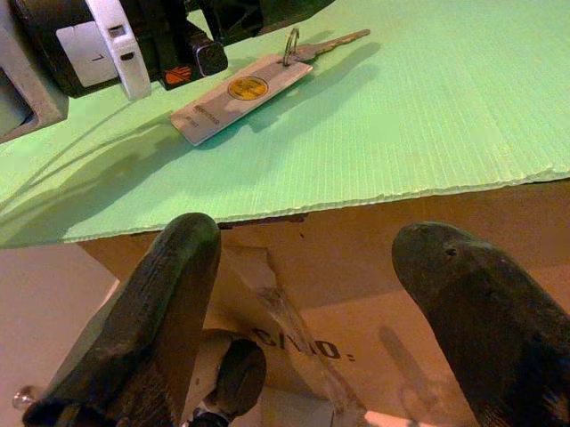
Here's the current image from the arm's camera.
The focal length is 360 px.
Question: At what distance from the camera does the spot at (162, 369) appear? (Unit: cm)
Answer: Approximately 6.2 centimetres.

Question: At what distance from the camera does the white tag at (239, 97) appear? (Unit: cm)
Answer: Approximately 22.1 centimetres.

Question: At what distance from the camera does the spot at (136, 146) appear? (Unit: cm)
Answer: Approximately 23.1 centimetres.

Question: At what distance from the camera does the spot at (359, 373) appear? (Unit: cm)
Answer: Approximately 43.8 centimetres.

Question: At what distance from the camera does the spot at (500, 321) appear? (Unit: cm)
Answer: Approximately 6.4 centimetres.

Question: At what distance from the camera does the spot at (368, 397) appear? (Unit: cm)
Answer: Approximately 50.3 centimetres.

